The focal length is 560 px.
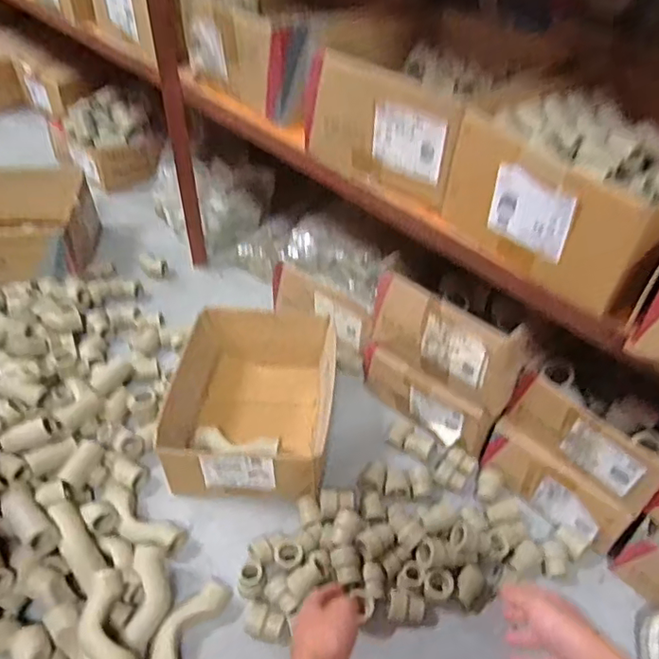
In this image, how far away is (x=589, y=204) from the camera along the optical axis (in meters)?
0.496

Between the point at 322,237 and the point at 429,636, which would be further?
the point at 322,237

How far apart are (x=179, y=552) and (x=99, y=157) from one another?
0.896 metres

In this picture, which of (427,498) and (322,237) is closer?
(427,498)

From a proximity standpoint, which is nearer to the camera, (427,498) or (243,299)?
(427,498)

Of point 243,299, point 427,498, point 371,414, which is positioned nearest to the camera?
point 427,498

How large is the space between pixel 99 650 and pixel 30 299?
2.085 ft

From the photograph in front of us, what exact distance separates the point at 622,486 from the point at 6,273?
1.023 meters

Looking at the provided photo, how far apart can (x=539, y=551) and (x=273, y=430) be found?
1.356ft

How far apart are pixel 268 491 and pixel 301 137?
0.460 metres

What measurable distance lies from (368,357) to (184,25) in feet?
1.740

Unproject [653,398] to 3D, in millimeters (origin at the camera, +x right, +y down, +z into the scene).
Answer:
(392, 84, 657)

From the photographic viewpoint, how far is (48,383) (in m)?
0.837

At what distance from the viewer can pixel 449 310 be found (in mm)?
680

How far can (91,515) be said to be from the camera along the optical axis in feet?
2.224

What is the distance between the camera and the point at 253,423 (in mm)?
855

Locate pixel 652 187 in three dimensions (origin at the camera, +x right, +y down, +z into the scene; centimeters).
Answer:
(32.3, -13.9, 56.2)

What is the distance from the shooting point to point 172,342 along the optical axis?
941 mm

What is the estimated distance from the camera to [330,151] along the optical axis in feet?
2.350

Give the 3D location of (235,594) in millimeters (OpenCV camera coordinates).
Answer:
(-111, 316, 650)

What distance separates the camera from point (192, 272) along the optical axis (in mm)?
1131

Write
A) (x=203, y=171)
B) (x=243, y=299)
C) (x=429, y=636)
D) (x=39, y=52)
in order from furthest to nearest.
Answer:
(x=39, y=52), (x=203, y=171), (x=243, y=299), (x=429, y=636)

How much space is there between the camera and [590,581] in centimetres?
68.4
